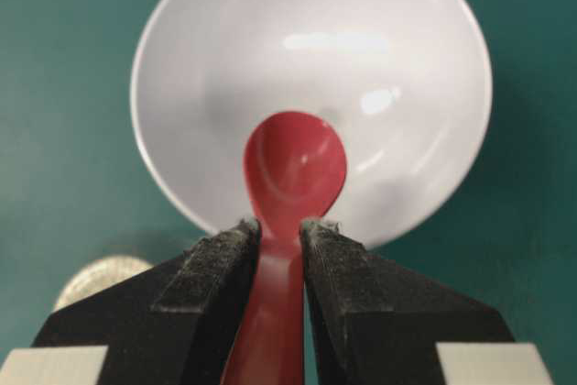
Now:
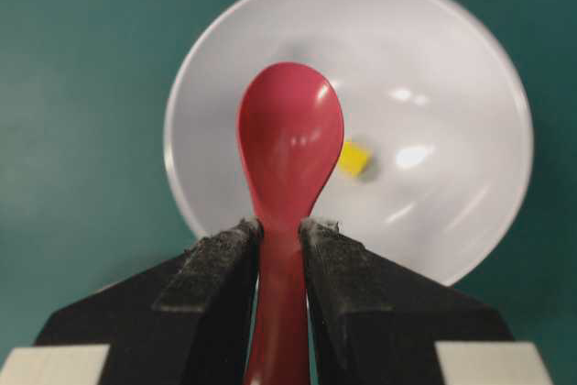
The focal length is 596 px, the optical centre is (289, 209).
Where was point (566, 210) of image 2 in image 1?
[536, 146]
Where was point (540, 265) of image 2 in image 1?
[516, 202]
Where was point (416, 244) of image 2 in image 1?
[386, 189]
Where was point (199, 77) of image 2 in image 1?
[159, 50]
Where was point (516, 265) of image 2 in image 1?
[491, 204]
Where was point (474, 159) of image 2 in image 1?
[435, 101]
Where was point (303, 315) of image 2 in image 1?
moved
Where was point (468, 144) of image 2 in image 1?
[428, 88]
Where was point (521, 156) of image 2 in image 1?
[475, 88]
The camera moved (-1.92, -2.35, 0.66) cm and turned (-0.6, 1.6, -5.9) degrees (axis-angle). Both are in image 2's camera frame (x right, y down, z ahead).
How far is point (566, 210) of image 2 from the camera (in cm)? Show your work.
Match in image 1: (536, 146)
Lens distortion: small
With the camera's turn undone = (536, 146) rotated by (0.6, -1.6, 5.9) degrees = (522, 165)
Parallax in y = 165 - 210 = -45 px
Pixels from centre = 165 - 209 = -44 px
Depth = (focal length × move down - pixels from centre × move ahead) / parallax = (596 × (-2.35) - (-44) × 0.66) / (-45) = (-1400.6 - (-29.04)) / (-45) = -1371.56 / (-45) = 30.5 cm
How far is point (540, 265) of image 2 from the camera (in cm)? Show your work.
Match in image 1: (516, 202)
Lens distortion: small
With the camera's turn undone = (516, 202) rotated by (0.6, -1.6, 5.9) degrees = (497, 218)
Parallax in y = 218 - 265 = -47 px
Pixels from centre = 218 - 209 = 9 px
Depth = (focal length × move down - pixels from centre × move ahead) / parallax = (596 × (-2.35) - 9 × 0.66) / (-47) = (-1400.6 - 5.94) / (-47) = -1406.54 / (-47) = 29.9 cm
